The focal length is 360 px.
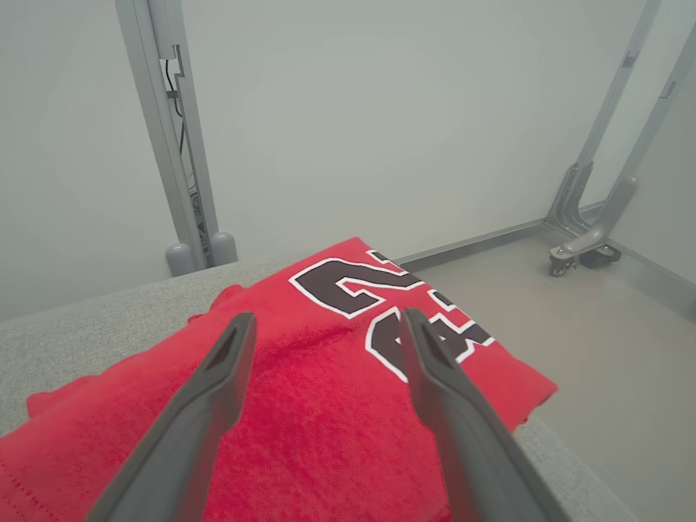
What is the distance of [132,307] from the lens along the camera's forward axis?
0.761 ft

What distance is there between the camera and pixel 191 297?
0.806ft

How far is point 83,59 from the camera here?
1.206 feet

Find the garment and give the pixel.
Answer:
[323,406]

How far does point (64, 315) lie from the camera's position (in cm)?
22.2

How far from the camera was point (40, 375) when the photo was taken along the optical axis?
0.180 meters

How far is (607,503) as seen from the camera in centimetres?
16.5

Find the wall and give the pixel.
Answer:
(367,108)

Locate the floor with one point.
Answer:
(620,341)

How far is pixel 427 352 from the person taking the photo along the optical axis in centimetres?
8.9

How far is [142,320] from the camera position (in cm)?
22.3

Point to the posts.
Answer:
[164, 130]
